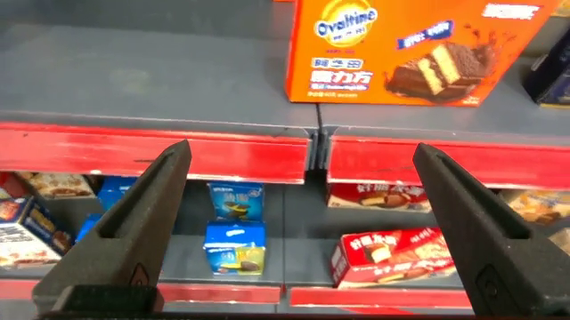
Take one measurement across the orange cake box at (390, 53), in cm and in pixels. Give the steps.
Real span: about 17.6 cm
Opposite edges: (289, 53), (518, 53)
Span in the image = 518 - 289 = 229 px
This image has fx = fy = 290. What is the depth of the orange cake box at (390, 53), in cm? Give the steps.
Depth = focal length * real span / span in the image = 290 * 17.6 / 229 = 22.3 cm
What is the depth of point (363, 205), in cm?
64.3
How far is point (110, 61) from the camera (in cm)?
27.4
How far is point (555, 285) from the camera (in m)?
0.065
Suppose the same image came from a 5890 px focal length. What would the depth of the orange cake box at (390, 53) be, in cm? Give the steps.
Depth = focal length * real span / span in the image = 5890 * 17.6 / 229 = 452.7 cm
